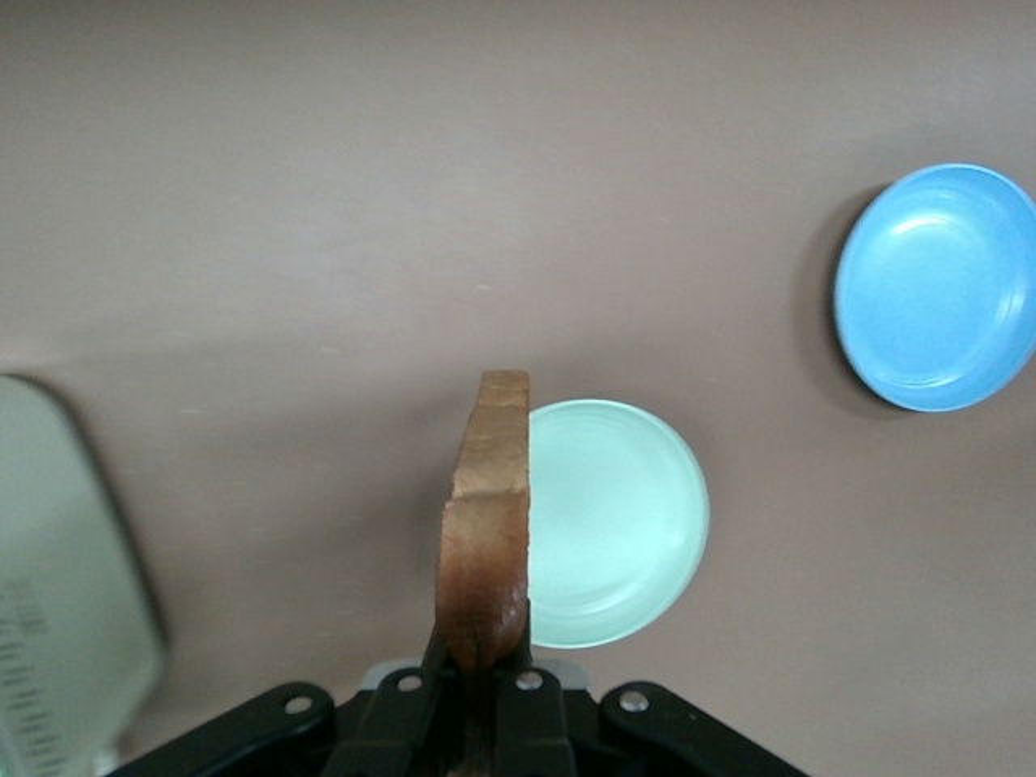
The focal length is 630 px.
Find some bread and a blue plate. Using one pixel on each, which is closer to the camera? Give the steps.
Bread: pixel (483, 543), depth ≈ 13.2 cm
Blue plate: pixel (936, 267), depth ≈ 51.9 cm
Comparison: 13.2 < 51.9
Closer: bread
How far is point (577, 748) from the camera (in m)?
0.11
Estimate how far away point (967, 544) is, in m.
0.57
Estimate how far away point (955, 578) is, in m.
0.58
